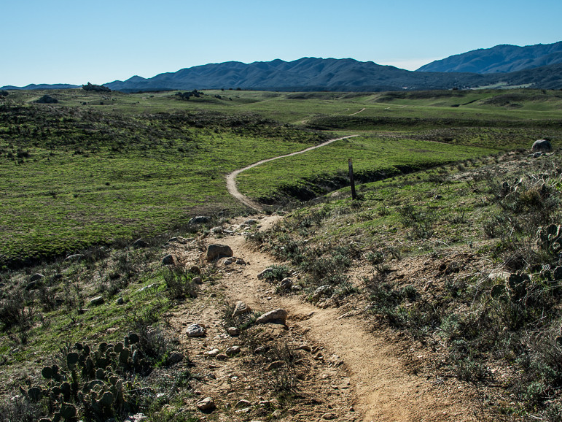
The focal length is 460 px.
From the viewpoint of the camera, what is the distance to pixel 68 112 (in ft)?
224

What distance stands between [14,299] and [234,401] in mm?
12127

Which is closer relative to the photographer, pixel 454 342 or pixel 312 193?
pixel 454 342

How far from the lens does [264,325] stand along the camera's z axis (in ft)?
31.7

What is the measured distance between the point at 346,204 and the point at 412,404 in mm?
16297

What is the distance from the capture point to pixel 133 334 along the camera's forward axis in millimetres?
9210

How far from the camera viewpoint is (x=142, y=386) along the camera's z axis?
25.0 feet

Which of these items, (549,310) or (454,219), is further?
(454,219)

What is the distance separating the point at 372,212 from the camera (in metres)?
17.5

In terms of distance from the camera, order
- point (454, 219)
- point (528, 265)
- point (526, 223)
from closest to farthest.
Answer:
point (528, 265), point (526, 223), point (454, 219)

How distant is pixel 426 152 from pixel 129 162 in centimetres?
3225

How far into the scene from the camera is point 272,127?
74.8m

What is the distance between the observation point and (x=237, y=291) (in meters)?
12.6

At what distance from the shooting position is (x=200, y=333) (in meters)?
9.79

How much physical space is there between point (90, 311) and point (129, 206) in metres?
18.2

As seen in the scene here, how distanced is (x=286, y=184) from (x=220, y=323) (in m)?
26.8

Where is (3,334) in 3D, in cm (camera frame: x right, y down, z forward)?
(-763, 344, 1348)

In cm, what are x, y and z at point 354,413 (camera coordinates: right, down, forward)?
(103, 282, 616)

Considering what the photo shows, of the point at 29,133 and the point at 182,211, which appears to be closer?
the point at 182,211

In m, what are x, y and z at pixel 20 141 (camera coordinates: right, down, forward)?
(-27.36, -7.29, 52.38)

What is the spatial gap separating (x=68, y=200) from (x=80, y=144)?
73.7ft

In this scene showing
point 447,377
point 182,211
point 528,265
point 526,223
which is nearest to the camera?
point 447,377

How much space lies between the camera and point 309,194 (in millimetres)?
36055
